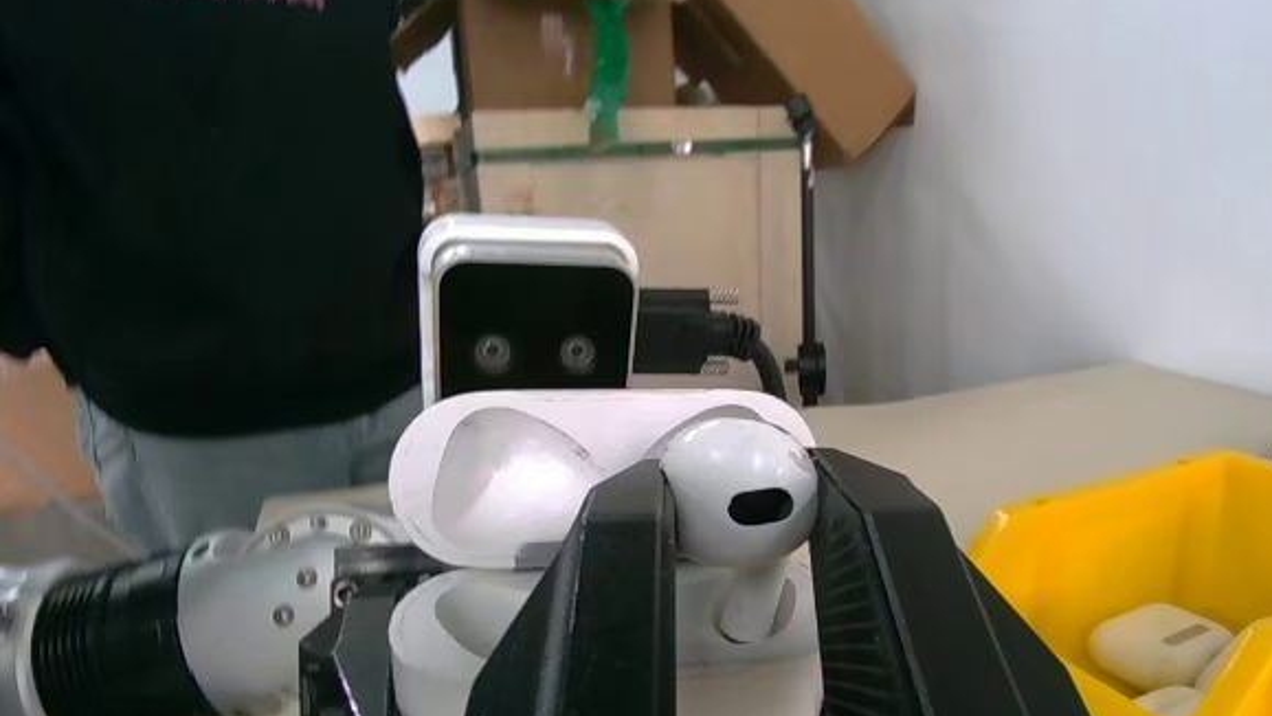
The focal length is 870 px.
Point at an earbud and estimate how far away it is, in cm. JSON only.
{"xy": [739, 475], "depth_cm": 9.5}
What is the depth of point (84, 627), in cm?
23.9
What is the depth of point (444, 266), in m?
0.18
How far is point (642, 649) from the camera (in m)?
0.06
